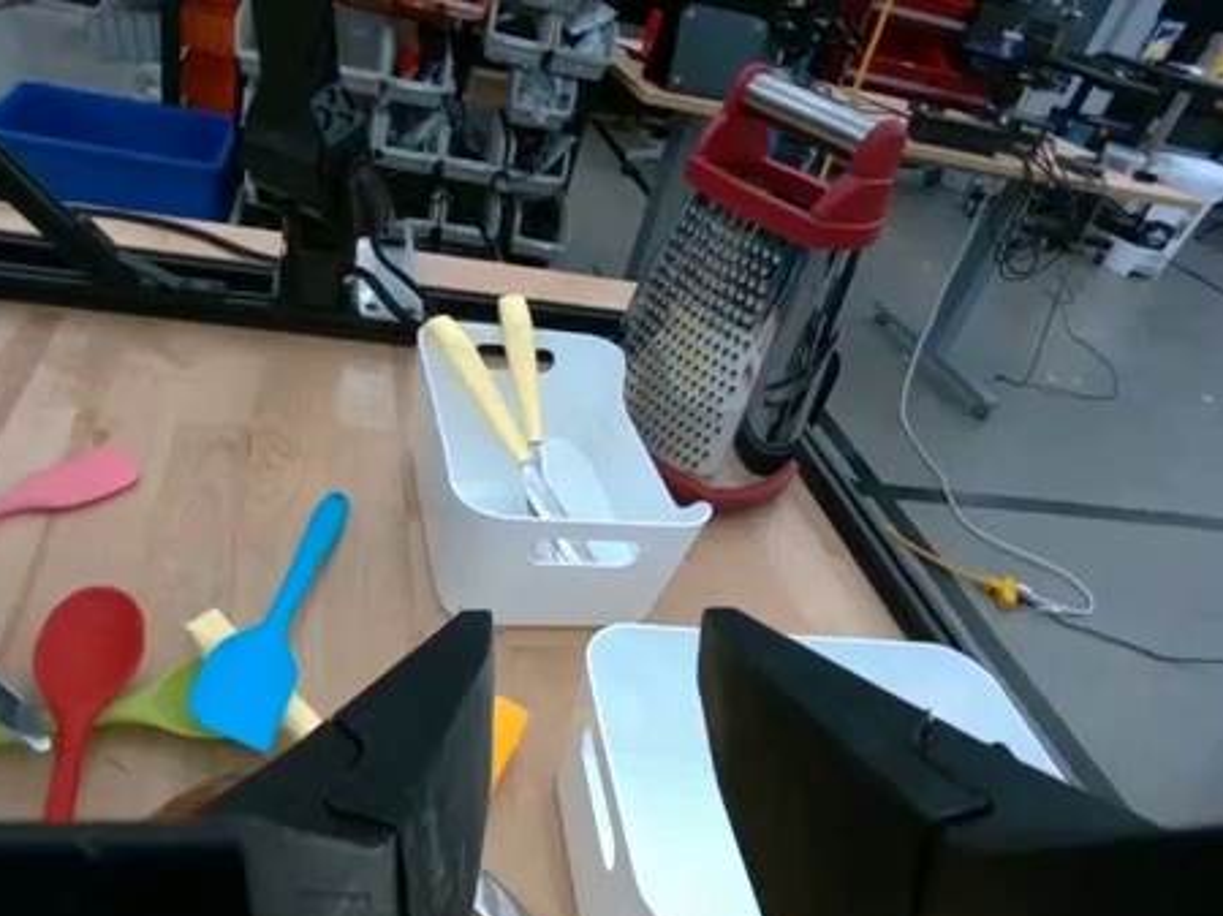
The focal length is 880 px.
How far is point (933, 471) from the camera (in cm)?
265.0
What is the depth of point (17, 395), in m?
0.539
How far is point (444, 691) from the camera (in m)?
0.079
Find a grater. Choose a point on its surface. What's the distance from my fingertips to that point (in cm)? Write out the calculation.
Where the fingertips would meet: pixel (594, 644), depth ≈ 10.9 cm
Grater: pixel (732, 313), depth ≈ 54.2 cm
Ahead = object depth - fingertip depth = 54.2 - 10.9 = 43.3 cm
Right of the fingertips ≈ 12.8 cm
Down from the fingertips ≈ -13.0 cm
Straight-line distance = √(ahead² + right² + down²) = √(43.3² + 12.8² + (-13.0)²) = 47.0 cm
